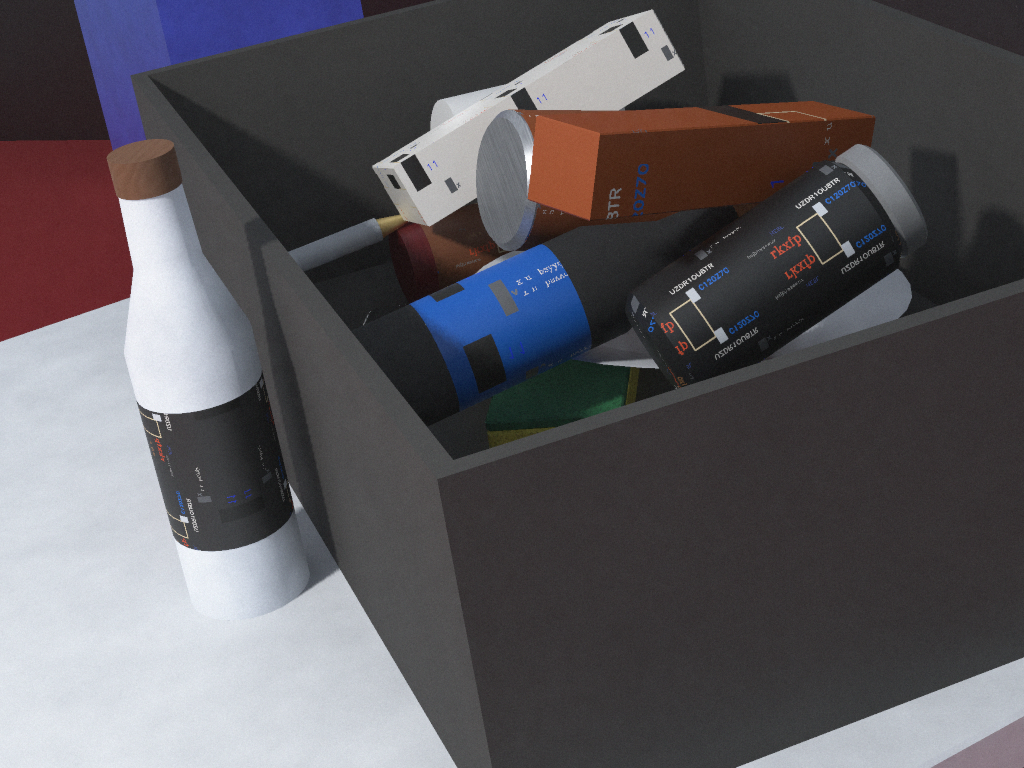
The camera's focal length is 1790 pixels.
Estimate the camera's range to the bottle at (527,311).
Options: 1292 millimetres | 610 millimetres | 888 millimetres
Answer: 888 millimetres
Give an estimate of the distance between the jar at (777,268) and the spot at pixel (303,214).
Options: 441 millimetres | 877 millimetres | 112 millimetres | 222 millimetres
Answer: 441 millimetres
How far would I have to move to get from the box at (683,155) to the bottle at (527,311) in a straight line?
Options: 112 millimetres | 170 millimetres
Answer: 112 millimetres
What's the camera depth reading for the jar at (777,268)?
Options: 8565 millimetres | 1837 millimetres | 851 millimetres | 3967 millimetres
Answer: 851 millimetres
